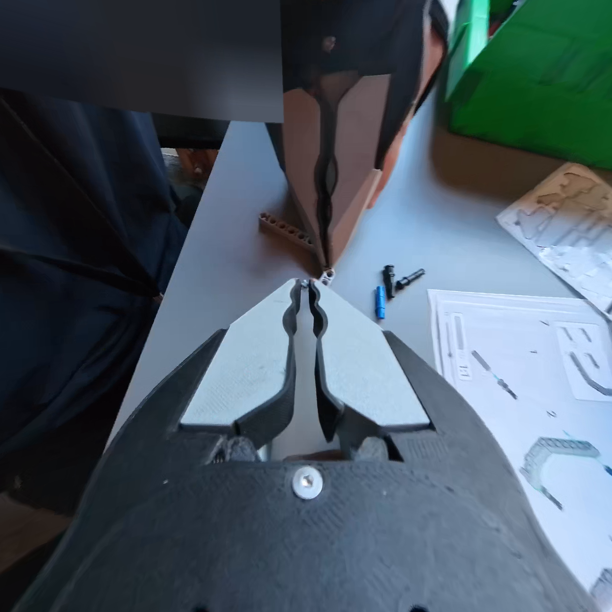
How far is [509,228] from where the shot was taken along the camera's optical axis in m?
0.211

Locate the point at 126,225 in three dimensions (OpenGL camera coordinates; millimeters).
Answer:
(-145, 65, -207)

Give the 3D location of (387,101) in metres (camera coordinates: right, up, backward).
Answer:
(0.040, 0.101, -0.126)

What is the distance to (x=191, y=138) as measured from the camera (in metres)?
0.328

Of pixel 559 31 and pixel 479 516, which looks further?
pixel 559 31

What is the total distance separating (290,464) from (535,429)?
0.600 feet

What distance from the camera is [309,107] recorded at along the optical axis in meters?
0.143

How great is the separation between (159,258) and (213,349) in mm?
188

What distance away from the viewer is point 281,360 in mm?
82

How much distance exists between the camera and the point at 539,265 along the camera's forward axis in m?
0.201

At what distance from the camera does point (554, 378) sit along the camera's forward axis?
173 millimetres

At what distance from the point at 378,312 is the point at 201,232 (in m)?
0.142

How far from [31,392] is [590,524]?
334 mm

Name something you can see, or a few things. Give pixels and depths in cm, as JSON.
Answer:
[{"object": "bin", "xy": [536, 69], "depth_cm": 17.9}]

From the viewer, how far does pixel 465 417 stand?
6.6cm

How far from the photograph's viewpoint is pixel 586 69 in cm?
17.2

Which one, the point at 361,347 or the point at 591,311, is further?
the point at 591,311
